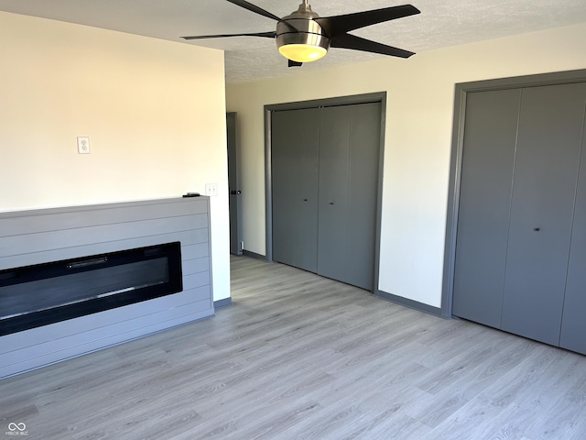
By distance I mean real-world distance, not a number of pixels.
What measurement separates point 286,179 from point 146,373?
301cm

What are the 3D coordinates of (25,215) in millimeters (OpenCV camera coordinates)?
(-1719, -26, 2619)

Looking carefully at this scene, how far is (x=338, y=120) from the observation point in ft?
14.5

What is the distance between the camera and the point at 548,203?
3.03 m

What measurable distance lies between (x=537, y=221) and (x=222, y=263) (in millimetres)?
2660

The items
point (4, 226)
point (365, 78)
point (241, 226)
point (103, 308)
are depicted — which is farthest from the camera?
point (241, 226)

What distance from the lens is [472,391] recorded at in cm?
257

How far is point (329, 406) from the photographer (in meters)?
2.41

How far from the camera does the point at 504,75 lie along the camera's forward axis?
3121mm

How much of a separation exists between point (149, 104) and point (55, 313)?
1.70 metres

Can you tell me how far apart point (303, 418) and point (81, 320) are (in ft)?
5.79

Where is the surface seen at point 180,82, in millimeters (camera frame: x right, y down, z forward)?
(-929, -1134, 3381)

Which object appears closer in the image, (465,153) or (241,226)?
(465,153)

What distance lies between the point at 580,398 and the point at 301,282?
277 cm

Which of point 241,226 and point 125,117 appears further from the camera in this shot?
point 241,226

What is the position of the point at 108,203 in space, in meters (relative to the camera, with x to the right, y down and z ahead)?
(-1.40, -0.13, 3.09)

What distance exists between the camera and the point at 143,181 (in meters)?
3.26

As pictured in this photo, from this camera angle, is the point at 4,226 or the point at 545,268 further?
the point at 545,268

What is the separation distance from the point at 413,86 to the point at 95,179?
2.78 metres

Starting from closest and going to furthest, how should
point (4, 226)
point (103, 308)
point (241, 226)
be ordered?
point (4, 226) < point (103, 308) < point (241, 226)

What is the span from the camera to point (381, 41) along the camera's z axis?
10.5ft

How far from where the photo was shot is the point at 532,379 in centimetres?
272

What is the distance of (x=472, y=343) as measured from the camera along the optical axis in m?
3.22
